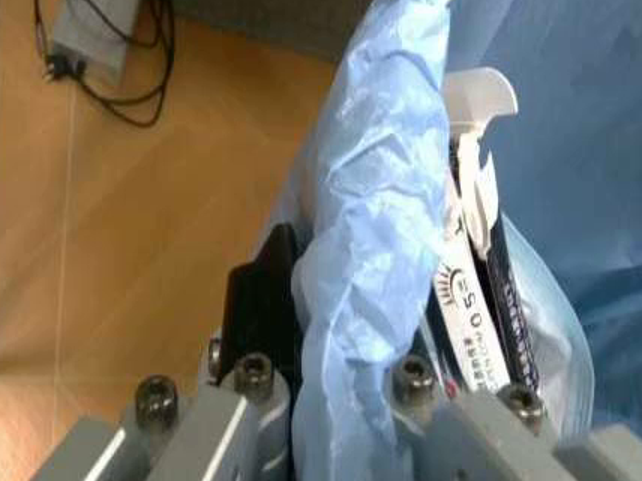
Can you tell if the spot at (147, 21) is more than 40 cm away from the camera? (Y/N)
Y
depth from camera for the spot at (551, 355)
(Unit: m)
0.212 m
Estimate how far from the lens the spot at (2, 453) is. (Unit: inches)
26.1 in
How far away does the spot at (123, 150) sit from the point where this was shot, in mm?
901 mm
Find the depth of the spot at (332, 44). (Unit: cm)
118.2 cm
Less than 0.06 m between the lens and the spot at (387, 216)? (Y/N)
N
